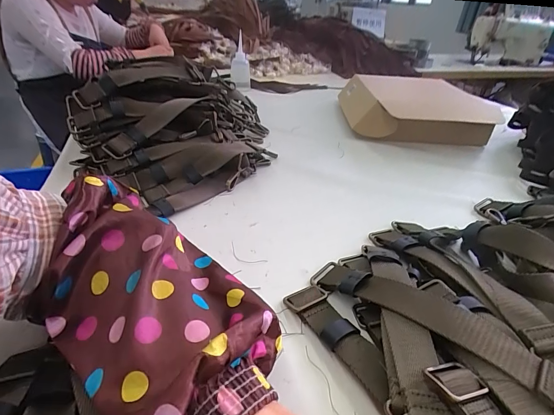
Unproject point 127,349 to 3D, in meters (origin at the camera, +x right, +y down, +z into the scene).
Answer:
(-0.097, 0.093, 0.212)

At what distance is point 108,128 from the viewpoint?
53.7 centimetres

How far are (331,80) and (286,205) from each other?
3.230 ft

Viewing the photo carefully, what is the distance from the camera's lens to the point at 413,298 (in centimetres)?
30.2

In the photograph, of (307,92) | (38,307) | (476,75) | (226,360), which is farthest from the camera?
(476,75)

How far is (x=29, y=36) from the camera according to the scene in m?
1.096

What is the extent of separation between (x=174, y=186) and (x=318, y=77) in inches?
38.97

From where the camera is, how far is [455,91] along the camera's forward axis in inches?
31.51

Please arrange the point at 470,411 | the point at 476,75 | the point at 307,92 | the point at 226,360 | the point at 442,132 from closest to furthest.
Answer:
the point at 226,360
the point at 470,411
the point at 442,132
the point at 307,92
the point at 476,75

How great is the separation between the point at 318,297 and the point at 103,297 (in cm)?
20.0

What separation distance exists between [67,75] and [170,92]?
788 mm

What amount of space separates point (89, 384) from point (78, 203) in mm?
137

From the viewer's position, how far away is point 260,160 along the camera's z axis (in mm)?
589

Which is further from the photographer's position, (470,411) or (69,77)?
(69,77)

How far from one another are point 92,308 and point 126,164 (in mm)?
310

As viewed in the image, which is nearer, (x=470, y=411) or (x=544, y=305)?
(x=470, y=411)

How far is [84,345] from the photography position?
233mm

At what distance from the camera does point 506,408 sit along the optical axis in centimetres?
22.3

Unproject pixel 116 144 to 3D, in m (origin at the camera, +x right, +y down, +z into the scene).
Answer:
(-0.254, -0.100, 0.518)

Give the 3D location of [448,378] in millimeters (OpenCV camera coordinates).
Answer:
(123, 122, 233)

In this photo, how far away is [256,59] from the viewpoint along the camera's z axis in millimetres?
1286

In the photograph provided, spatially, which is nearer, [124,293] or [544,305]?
[124,293]

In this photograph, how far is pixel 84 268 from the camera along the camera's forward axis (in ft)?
0.833
